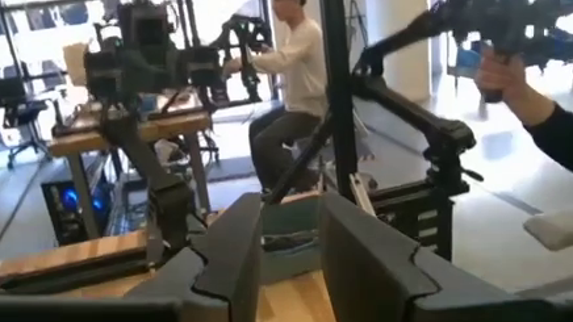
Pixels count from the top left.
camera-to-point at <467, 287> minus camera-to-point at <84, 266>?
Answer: -0.78 m
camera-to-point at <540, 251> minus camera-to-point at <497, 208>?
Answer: -0.45 m
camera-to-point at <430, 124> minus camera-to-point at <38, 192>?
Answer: -2.83 m
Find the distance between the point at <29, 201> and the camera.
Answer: 3.57 m
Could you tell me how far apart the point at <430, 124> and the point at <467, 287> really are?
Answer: 0.91 m
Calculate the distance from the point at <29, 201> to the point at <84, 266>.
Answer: 3.29 m
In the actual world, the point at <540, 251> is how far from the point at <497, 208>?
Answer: 0.48 m
